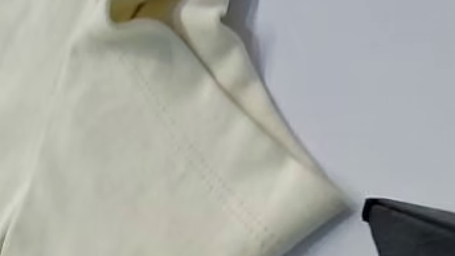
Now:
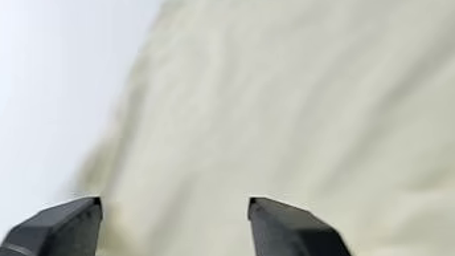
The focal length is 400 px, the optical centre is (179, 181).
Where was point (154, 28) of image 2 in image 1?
out of view
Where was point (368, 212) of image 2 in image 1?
out of view
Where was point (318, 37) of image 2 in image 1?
out of view
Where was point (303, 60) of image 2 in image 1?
out of view
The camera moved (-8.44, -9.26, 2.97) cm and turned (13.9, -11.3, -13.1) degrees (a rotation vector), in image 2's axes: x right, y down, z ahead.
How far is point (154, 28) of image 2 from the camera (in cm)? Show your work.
Match in image 1: out of view, so can't triangulate
Depth by eye ≈ 39.0 cm
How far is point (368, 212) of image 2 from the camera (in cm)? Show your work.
Match in image 1: out of view, so can't triangulate
Depth by eye ≈ 18.9 cm
